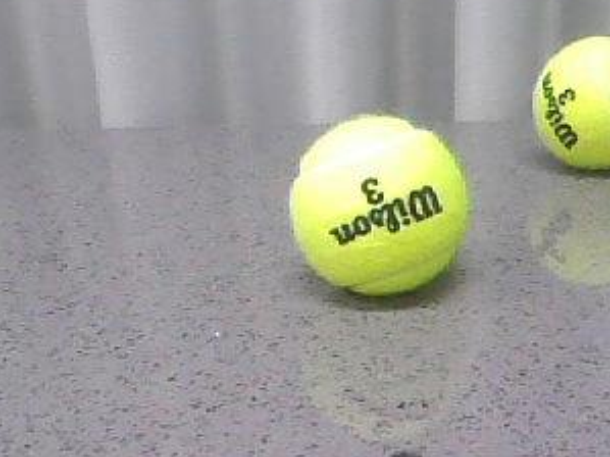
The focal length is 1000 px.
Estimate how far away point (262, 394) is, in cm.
31.1
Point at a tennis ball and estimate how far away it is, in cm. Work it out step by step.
Location: (376, 198)
Endpoints: (351, 288), (407, 122)
Span in the image = √((407 − 351)² + (288 − 122)²) = 175 px
True span ≈ 6.1 cm
Depth = focal length × true span / span in the image = 1000 × 6.1 / 175 = 34.9 cm
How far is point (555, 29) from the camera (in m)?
0.605
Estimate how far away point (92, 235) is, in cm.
44.6
